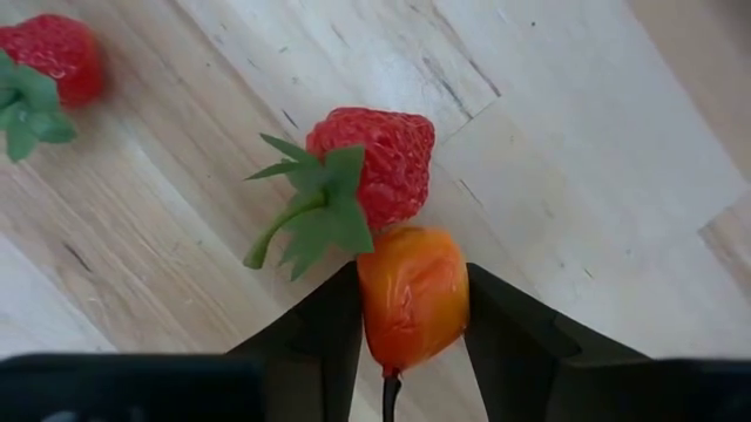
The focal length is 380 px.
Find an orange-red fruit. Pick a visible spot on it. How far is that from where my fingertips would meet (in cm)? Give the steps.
Where the fingertips would meet: pixel (414, 279), depth ≈ 10.9 cm
Orange-red fruit: pixel (413, 271), depth ≈ 8.8 cm
Ahead = object depth - fingertip depth = 8.8 - 10.9 = -2.1 cm
Right of the fingertips ≈ -0.2 cm
Down from the fingertips ≈ -0.5 cm
Distance = √(ahead² + right² + down²) = √((-2.1)² + (-0.2)² + (-0.5)²) = 2.2 cm
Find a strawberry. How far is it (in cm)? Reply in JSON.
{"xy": [358, 176], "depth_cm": 8.2}
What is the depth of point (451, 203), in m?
0.11
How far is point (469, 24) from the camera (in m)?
0.11
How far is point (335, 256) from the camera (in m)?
0.11
